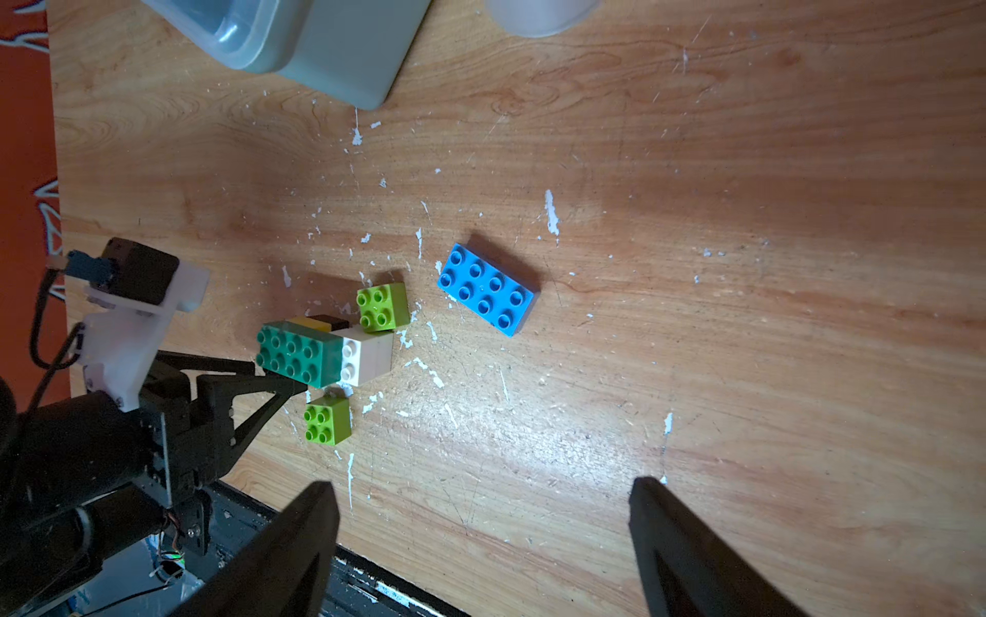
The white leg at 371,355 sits 264 mm from the camera.
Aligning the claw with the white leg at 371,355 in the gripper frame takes 87 mm left and 65 mm down.
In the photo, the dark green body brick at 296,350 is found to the left of the gripper.
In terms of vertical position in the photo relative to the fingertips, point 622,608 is further down.
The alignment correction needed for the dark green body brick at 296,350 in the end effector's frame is 135 mm left and 52 mm down.
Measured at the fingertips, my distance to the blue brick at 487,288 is 144 mm.
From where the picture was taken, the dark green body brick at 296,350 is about 247 mm away.
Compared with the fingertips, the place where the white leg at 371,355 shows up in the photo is higher.
